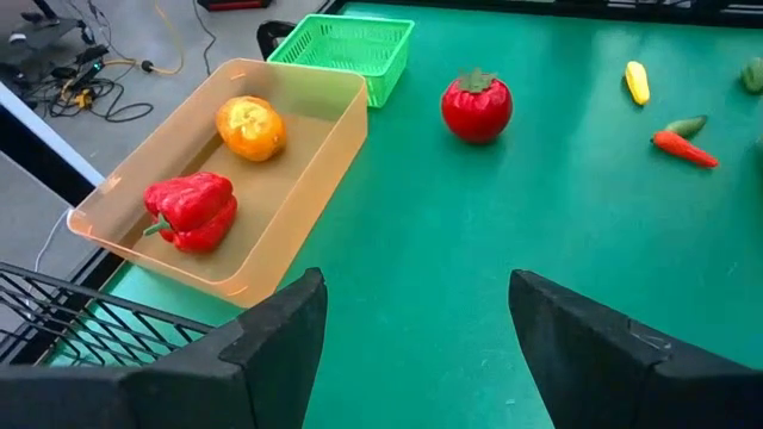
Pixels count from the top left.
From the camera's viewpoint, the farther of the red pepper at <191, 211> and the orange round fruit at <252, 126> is the orange round fruit.
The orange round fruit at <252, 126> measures 0.075 meters across.
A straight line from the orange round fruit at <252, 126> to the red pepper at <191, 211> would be 0.113 meters long.
